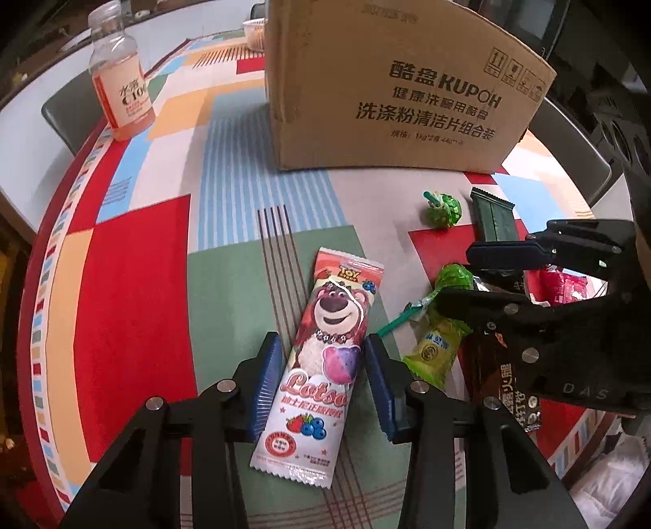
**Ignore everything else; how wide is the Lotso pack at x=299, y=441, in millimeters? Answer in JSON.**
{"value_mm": 32}

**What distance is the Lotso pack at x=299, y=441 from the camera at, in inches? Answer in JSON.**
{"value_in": 3.7}

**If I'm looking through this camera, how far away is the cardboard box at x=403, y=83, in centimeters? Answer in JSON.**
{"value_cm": 11.6}

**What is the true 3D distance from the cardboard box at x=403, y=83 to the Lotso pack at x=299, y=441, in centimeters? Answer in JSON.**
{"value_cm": 20.5}

